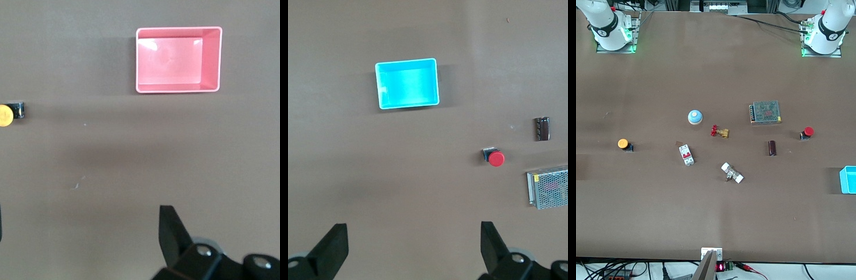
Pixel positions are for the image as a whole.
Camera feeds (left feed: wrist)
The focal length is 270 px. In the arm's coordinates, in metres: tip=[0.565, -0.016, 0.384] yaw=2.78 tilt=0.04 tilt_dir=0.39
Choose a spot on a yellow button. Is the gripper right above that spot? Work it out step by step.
Yellow button: at (4, 116)
Going straight down, the gripper lands at: (99, 116)
Offset right in the image ≈ -0.164 m
Offset up in the image ≈ 0.014 m
Image right, in the arm's axes = (cos(yaw), sin(yaw)) = (cos(2.78), sin(2.78)) = (-0.935, 0.354)
Image up, in the arm's axes = (-sin(yaw), cos(yaw)) = (-0.354, -0.935)
Move = offset right · image right + offset up · image up = -0.164 · (-0.935, 0.354) + 0.014 · (-0.354, -0.935) = (0.148, -0.071) m
Goal = tip + move = (0.565, -0.016) + (0.148, -0.071) = (0.713, -0.087) m
Distance to move = √(0.148² + (-0.071)²) = 0.164 m
Lined up (within 0.02 m)? 0.164 ≥ 0.02, so no
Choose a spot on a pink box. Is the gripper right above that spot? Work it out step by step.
Pink box: at (179, 60)
Going straight down, the gripper lands at: (99, 116)
Offset right in the image ≈ 0.157 m
Offset up in the image ≈ 0.110 m
Image right, in the arm's axes = (cos(yaw), sin(yaw)) = (cos(2.78), sin(2.78)) = (-0.935, 0.354)
Image up, in the arm's axes = (-sin(yaw), cos(yaw)) = (-0.354, -0.935)
Move = offset right · image right + offset up · image up = 0.157 · (-0.935, 0.354) + 0.110 · (-0.354, -0.935) = (-0.186, -0.047) m
Goal = tip + move = (0.565, -0.016) + (-0.186, -0.047) = (0.379, -0.063) m
Distance to move = √((-0.186)² + (-0.047)²) = 0.192 m
Lined up (within 0.02 m)? 0.192 ≥ 0.02, so no
